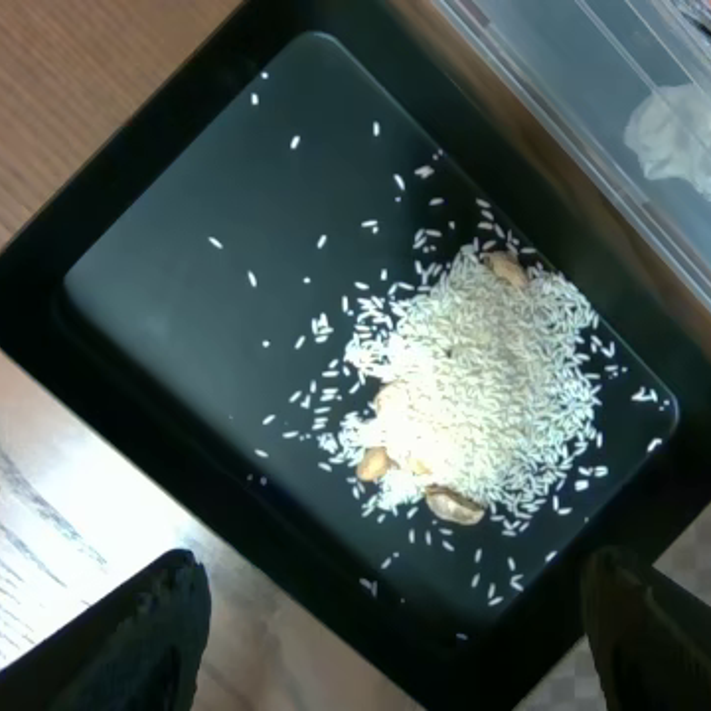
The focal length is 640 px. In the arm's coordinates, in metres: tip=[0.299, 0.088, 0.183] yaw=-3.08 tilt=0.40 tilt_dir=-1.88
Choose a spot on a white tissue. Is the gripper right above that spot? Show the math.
White tissue: at (690, 145)
Where the gripper would land: (322, 395)
Error right in the picture ≈ 0.137 m
Error up in the picture ≈ 0.103 m
Picture right, in the arm's axes = (cos(yaw), sin(yaw)) = (cos(-3.08), sin(-3.08)) = (-0.998, -0.062)
Picture up, in the arm's axes = (-sin(yaw), cos(yaw)) = (0.062, -0.998)
Move = error right × picture right + error up × picture up = 0.137 × (-0.998, -0.062) + 0.103 × (0.062, -0.998) = (-0.130, -0.111) m
Target = tip + move = (0.299, 0.088) + (-0.130, -0.111) = (0.169, -0.023) m
Distance to move = √((-0.130)² + (-0.111)²) = 0.171 m
Lined up (within 0.02 m)? 0.171 ≥ 0.02, so no
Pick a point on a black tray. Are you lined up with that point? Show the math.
Black tray: at (129, 315)
Where the gripper would land: (322, 395)
Error right in the picture ≈ -0.081 m
Error up in the picture ≈ 0.036 m
Picture right, in the arm's axes = (cos(yaw), sin(yaw)) = (cos(-3.08), sin(-3.08)) = (-0.998, -0.062)
Picture up, in the arm's axes = (-sin(yaw), cos(yaw)) = (0.062, -0.998)
Move = error right × picture right + error up × picture up = -0.081 × (-0.998, -0.062) + 0.036 × (0.062, -0.998) = (0.083, -0.031) m
Target = tip + move = (0.299, 0.088) + (0.083, -0.031) = (0.382, 0.057) m
Distance to move = √(0.083² + (-0.031)²) = 0.089 m
Lined up (within 0.02 m)? 0.089 ≥ 0.02, so no
